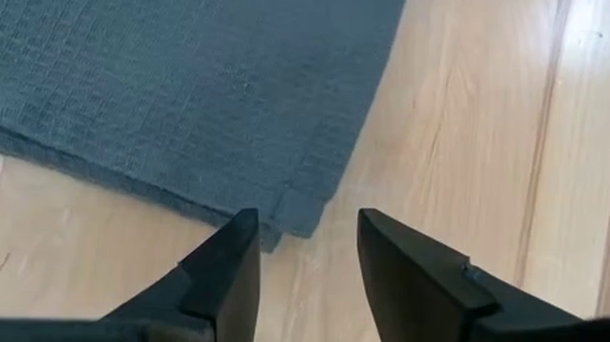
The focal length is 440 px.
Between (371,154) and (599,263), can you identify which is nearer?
(371,154)

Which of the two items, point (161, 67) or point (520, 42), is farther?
point (520, 42)

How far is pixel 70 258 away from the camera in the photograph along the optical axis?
12.0 cm

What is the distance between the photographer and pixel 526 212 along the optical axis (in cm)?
18.2

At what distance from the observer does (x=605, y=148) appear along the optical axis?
197 mm

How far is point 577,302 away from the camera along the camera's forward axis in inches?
7.62

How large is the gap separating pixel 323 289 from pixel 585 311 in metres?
0.123

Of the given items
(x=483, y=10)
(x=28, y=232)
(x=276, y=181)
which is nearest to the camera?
(x=28, y=232)

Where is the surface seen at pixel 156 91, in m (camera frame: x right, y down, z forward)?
(-0.045, -0.024, 0.127)

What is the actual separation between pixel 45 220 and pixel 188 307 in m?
0.081

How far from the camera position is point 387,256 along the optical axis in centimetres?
9.1

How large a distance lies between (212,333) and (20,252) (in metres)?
0.088

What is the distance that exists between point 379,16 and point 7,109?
0.122 metres

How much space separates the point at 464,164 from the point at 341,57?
6.3 cm

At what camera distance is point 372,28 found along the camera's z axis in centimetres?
15.4

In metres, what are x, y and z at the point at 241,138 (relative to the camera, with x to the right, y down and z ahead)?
(-0.021, -0.010, 0.137)

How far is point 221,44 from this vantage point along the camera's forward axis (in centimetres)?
13.4

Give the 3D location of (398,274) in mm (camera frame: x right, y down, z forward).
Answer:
(18, 20, 86)

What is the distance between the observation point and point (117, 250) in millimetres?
125

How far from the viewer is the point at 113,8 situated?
12.2 centimetres

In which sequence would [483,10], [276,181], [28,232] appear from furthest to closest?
1. [483,10]
2. [276,181]
3. [28,232]

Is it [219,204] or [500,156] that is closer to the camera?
[219,204]

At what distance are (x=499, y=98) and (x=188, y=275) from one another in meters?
0.148
